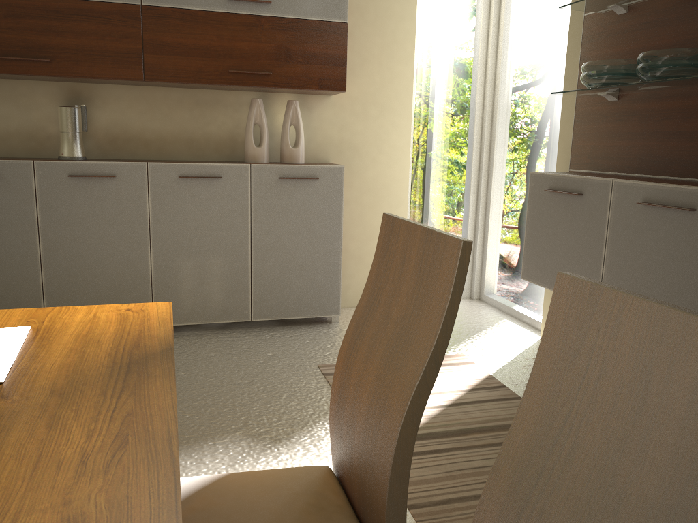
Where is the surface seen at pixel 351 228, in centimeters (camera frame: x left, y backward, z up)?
(-2, -419, 23)

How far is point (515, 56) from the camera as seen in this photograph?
4.11m

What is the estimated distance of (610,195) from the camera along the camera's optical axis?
255cm

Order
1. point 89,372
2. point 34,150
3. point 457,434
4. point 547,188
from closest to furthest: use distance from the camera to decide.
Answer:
1. point 89,372
2. point 457,434
3. point 547,188
4. point 34,150

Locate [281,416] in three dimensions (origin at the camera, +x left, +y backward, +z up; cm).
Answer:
(29, -258, -66)

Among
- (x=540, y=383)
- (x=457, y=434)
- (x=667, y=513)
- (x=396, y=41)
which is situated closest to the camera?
(x=667, y=513)

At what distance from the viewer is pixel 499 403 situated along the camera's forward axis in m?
2.76

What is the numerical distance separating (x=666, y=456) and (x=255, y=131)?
3.60 meters

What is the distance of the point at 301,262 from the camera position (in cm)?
378

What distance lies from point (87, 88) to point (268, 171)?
1.16 m

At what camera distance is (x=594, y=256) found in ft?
8.74

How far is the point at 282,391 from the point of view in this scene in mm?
2842

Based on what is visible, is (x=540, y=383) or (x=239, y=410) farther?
(x=239, y=410)

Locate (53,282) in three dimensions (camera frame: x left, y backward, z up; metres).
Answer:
(1.65, -3.39, -0.12)

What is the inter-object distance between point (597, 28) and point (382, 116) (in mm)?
1460

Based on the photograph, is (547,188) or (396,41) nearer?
(547,188)

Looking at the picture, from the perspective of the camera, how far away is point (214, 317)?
12.1 feet

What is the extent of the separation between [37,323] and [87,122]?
9.00 feet

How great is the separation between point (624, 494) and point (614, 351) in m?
0.13

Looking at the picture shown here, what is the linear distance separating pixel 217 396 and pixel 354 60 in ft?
7.78

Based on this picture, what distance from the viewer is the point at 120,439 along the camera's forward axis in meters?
0.74

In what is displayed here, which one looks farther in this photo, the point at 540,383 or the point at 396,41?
the point at 396,41

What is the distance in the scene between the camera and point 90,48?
10.5 feet
